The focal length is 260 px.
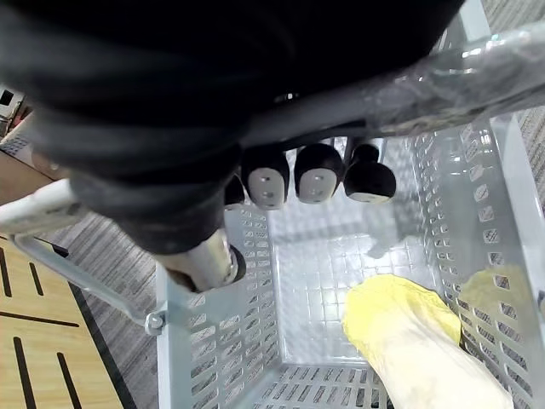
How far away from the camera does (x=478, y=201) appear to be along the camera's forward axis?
0.565ft

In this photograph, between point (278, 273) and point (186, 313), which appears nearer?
point (186, 313)

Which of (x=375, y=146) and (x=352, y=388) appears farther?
(x=352, y=388)

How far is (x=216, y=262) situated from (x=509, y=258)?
0.163 metres

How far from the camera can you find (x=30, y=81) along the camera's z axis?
0.044m

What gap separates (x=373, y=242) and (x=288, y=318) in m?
0.157

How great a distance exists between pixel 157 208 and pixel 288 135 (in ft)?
0.141

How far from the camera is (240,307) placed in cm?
29.4

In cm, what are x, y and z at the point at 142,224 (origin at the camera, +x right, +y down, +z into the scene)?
(-3.1, 0.3, 6.5)

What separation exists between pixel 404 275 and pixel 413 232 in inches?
2.12

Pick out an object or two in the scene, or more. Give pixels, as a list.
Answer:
- yellow-white leafy vegetable (409,332)

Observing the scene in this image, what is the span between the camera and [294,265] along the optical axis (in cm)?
37.0

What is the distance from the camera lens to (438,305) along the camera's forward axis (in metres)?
0.262

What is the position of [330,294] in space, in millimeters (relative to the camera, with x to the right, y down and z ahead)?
(89, 111, 355)

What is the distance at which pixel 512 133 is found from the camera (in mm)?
138

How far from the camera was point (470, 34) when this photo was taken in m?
0.137

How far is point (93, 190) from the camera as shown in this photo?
5.9 cm

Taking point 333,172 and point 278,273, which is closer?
point 333,172
